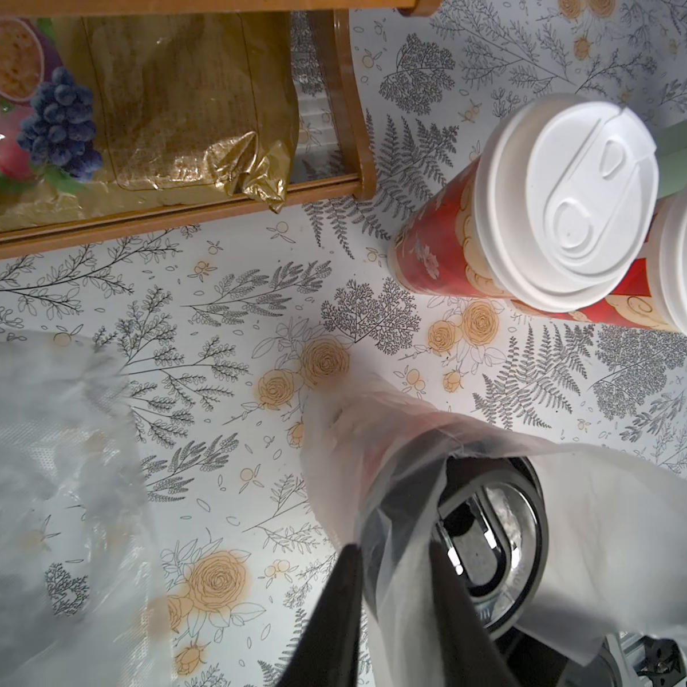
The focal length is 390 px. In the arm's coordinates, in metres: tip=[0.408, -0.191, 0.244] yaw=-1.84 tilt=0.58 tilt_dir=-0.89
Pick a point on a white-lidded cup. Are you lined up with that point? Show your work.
White-lidded cup: at (532, 230)
Going straight down, the gripper lands at: (286, 408)
Error right in the picture ≈ 0.074 m
Error up in the picture ≈ 0.091 m
Picture right, in the arm's axes = (cos(yaw), sin(yaw)) = (cos(-1.84), sin(-1.84)) = (-0.266, -0.964)
Picture up, in the arm's axes = (-sin(yaw), cos(yaw)) = (0.964, -0.266)
Move = error right · picture right + error up · picture up = 0.074 · (-0.266, -0.964) + 0.091 · (0.964, -0.266) = (0.068, -0.096) m
Goal = tip + move = (0.408, -0.191) + (0.068, -0.096) = (0.476, -0.287) m
Length of the move = √(0.068² + (-0.096)²) = 0.118 m
Lined up (within 0.02 m)? 0.118 ≥ 0.02, so no
